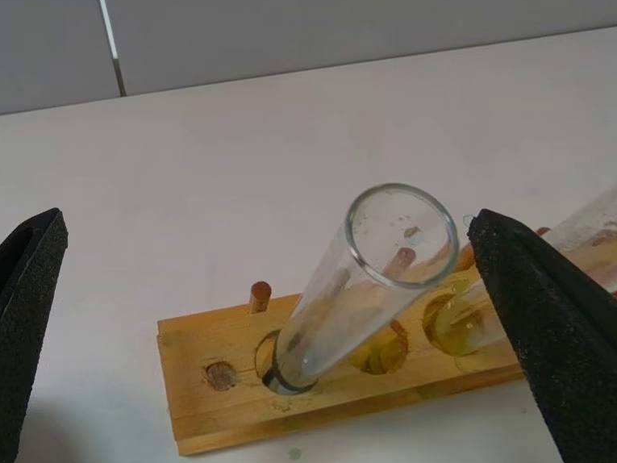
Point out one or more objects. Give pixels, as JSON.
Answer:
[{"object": "tube", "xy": [399, 234]}]

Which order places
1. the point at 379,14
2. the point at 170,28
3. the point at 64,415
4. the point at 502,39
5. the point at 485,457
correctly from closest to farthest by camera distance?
the point at 64,415, the point at 485,457, the point at 170,28, the point at 379,14, the point at 502,39

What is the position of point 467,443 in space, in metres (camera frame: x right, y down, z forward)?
(0.075, 0.102, 0.262)

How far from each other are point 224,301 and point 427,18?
0.742 feet

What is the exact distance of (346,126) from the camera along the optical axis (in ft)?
1.13

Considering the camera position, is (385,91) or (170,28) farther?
(385,91)

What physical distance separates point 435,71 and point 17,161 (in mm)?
284

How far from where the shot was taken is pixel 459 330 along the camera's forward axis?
180 millimetres

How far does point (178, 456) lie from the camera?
0.773ft

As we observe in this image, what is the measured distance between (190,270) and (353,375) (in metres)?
0.13

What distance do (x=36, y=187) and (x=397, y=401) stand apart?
23.2 centimetres

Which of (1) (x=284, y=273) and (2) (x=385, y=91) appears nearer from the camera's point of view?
(1) (x=284, y=273)

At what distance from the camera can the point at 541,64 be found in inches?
15.56

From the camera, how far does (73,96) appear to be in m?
0.31

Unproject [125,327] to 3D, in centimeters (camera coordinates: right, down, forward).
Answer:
(-9.6, 5.0, 26.0)

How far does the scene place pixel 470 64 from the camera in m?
0.39

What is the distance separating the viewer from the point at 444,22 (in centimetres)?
36.3

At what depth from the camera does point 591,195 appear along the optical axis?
346 mm
